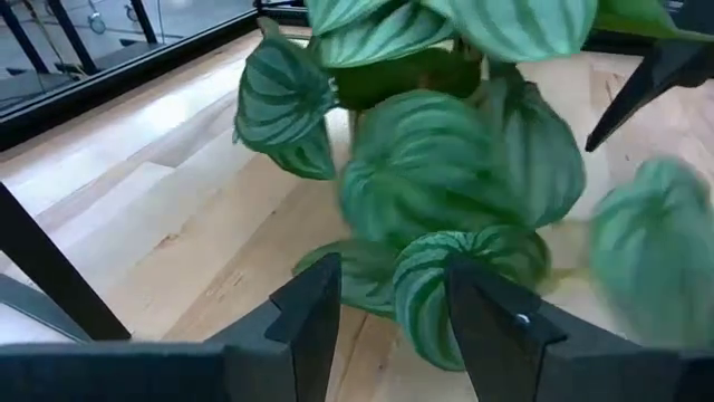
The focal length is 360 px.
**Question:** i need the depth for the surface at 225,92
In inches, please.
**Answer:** Estimated at 14.1 inches.

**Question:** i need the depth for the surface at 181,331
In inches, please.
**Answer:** Estimated at 6.3 inches.

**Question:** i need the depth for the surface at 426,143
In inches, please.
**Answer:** Estimated at 4.5 inches.

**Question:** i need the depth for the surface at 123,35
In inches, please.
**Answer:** Estimated at 112.0 inches.

